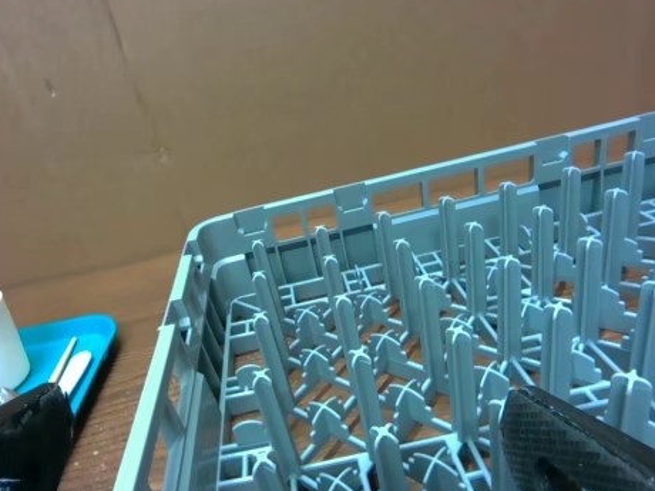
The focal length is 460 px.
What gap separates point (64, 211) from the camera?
58.9 cm

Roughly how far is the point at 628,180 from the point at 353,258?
24.2 cm

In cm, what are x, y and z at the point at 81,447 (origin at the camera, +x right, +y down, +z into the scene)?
(-18.8, 15.5, 33.7)

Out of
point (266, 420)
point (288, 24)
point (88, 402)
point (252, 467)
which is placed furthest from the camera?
point (288, 24)

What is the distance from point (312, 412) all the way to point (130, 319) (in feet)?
0.923

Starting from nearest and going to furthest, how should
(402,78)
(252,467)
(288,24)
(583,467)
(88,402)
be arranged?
1. (583,467)
2. (252,467)
3. (88,402)
4. (288,24)
5. (402,78)

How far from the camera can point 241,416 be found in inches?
13.03

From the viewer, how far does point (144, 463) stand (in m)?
0.193

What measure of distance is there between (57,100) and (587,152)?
57.8 centimetres

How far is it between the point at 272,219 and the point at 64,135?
32.2 cm

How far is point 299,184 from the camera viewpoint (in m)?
0.611

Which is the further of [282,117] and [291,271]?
[282,117]

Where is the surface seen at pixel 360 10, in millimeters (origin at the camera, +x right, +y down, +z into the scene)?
(37, -267, 526)

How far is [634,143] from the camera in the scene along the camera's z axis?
1.428ft

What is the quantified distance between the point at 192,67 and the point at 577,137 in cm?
40.8

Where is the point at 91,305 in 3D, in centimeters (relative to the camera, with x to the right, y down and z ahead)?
(-28.5, 7.3, 53.5)

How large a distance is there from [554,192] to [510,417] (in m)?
0.384

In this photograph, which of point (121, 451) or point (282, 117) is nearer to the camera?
point (121, 451)

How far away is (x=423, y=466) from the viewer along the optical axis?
0.824 ft

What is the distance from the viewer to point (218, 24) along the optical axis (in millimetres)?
513

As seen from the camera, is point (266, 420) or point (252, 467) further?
point (252, 467)

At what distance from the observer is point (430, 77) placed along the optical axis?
0.569m

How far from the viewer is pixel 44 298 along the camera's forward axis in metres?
0.576
